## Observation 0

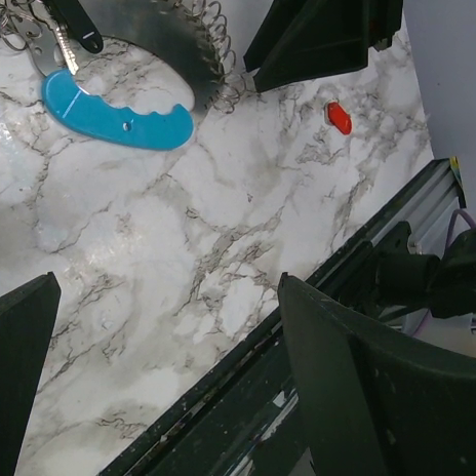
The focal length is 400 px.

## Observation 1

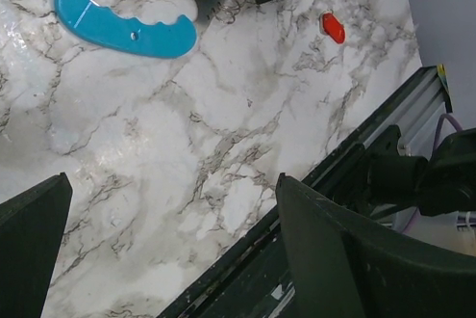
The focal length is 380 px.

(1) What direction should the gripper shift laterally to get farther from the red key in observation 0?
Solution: left
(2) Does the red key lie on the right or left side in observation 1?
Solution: right
